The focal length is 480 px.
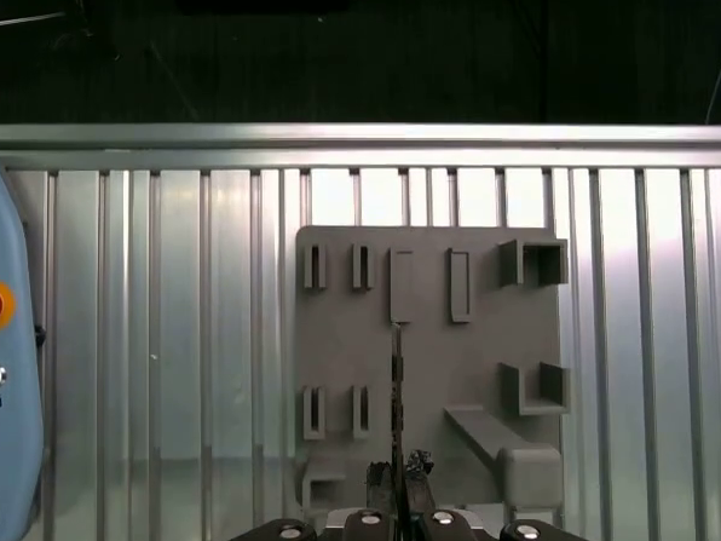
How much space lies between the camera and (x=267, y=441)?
0.370 meters

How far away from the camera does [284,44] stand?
48.00 inches

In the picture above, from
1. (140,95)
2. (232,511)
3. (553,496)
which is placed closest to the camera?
(553,496)

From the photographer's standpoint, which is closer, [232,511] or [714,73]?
[232,511]

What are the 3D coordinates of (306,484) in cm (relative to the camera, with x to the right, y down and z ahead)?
(-3.7, 14.9, 32.8)

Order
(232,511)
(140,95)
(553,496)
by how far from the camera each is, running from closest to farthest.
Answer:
(553,496) → (232,511) → (140,95)

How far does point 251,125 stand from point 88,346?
0.214m

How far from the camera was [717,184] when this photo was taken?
0.398 m

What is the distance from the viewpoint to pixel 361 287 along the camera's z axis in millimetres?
358

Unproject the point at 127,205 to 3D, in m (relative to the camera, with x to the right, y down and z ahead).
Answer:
(-0.183, -0.051, 0.379)

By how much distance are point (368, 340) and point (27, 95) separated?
4.164 ft

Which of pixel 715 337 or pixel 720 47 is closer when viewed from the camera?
pixel 715 337

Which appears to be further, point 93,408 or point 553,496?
point 93,408

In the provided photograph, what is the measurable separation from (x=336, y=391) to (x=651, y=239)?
0.287 meters

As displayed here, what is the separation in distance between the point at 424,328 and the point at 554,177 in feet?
0.543

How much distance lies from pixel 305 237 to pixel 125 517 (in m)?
0.256

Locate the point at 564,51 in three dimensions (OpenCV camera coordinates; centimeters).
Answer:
(53.3, -57.2, 124.7)

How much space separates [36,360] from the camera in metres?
0.339

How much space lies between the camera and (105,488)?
0.363 m

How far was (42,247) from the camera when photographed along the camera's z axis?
37.1cm

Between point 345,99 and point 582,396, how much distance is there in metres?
1.010

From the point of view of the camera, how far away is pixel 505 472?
23.6cm

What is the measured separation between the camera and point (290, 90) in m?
1.210
